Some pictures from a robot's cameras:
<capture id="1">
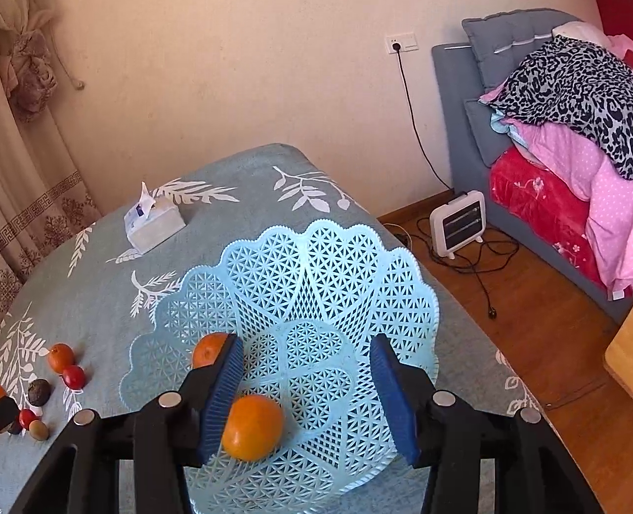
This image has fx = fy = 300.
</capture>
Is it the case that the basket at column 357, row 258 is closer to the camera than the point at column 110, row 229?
Yep
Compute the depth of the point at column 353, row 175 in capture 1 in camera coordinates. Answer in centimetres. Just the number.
140.0
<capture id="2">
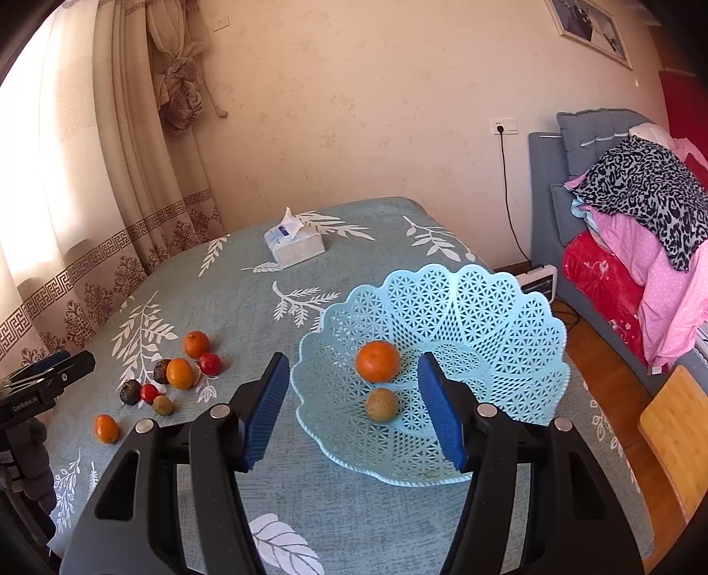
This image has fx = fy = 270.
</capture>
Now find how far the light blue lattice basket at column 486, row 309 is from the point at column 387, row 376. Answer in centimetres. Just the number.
11.6
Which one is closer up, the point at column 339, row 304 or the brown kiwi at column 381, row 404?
brown kiwi at column 381, row 404
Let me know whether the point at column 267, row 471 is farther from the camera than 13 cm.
Yep
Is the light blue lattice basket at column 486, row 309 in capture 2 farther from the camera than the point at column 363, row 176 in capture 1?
Nope
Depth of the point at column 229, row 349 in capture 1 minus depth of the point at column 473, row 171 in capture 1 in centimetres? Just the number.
-122.8
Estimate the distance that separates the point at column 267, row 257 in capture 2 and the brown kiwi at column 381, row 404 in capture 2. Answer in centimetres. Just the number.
44.8
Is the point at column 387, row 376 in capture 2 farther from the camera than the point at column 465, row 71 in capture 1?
Nope
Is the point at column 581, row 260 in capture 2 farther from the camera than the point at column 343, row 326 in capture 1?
Yep
